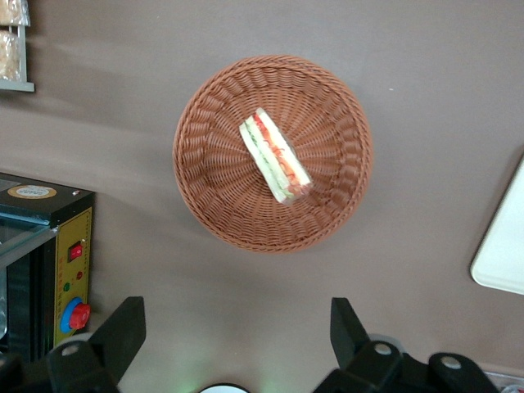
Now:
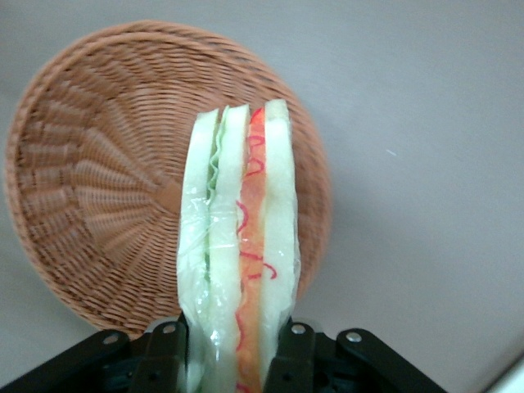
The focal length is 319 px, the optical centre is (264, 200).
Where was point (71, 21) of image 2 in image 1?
[179, 75]
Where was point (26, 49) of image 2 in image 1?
[156, 101]
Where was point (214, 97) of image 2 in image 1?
[279, 90]
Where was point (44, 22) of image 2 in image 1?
[163, 81]
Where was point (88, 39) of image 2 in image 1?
[210, 81]
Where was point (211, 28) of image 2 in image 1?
[264, 51]
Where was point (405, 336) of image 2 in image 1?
[433, 199]
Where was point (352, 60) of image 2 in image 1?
[351, 43]
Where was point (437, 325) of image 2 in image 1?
[450, 185]
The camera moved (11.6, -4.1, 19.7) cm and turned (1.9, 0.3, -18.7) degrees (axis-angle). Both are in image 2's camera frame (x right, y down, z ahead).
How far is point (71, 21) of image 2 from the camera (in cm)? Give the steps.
Match in image 1: (179, 75)
Lens distortion: small
Without the rotation = (179, 75) rotated by (-1.9, -0.3, 18.7) degrees = (221, 66)
Parallax in x = 221 - 71 = 150 px
Pixels from centre = 221 - 264 = -43 px
Depth = (focal length * move right - pixels from centre * move ahead) / parallax = (319 * 11.6 - (-43) * 19.7) / 150 = (3700.4 - (-847.1)) / 150 = 4547.5 / 150 = 30.3 cm
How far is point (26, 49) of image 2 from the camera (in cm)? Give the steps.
Match in image 1: (156, 101)
Lens distortion: small
Without the rotation = (156, 101) rotated by (-1.9, -0.3, 18.7) degrees = (191, 83)
Parallax in x = 191 - 26 = 165 px
Pixels from centre = 191 - 264 = -73 px
Depth = (focal length * move right - pixels from centre * move ahead) / parallax = (319 * 11.6 - (-73) * 19.7) / 165 = (3700.4 - (-1438.1)) / 165 = 5138.5 / 165 = 31.1 cm
